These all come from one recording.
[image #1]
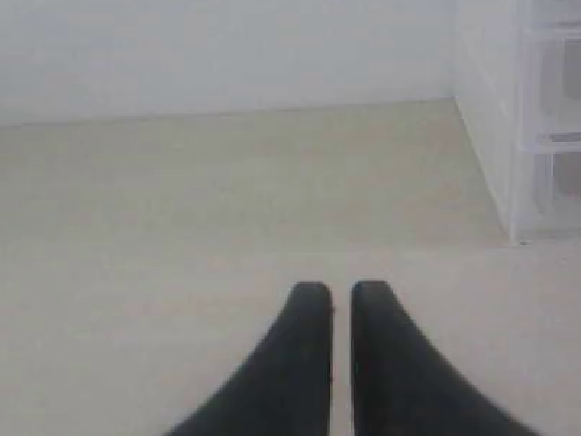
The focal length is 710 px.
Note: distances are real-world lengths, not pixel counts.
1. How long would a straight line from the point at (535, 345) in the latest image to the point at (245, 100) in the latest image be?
Approximately 16 inches.
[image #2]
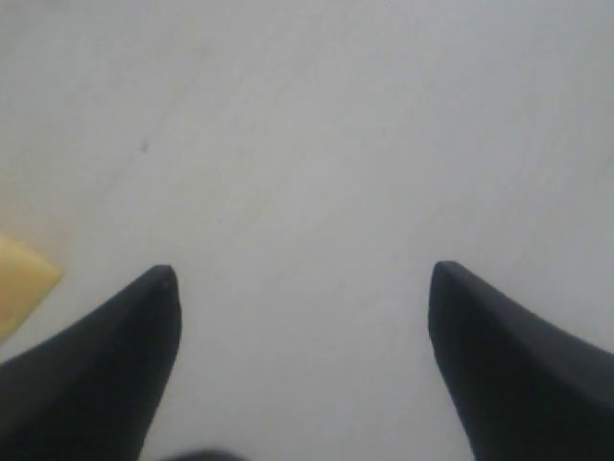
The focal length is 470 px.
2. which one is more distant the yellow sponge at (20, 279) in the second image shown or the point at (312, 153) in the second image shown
The point at (312, 153) in the second image shown.
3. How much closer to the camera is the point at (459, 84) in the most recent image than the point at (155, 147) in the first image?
18 inches.
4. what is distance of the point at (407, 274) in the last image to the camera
Approximately 8 inches.
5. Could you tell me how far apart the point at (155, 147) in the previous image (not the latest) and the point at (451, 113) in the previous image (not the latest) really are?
Approximately 11 inches.
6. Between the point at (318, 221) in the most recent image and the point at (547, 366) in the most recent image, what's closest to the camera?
The point at (547, 366) in the most recent image.
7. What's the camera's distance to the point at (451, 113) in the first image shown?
Approximately 26 inches.
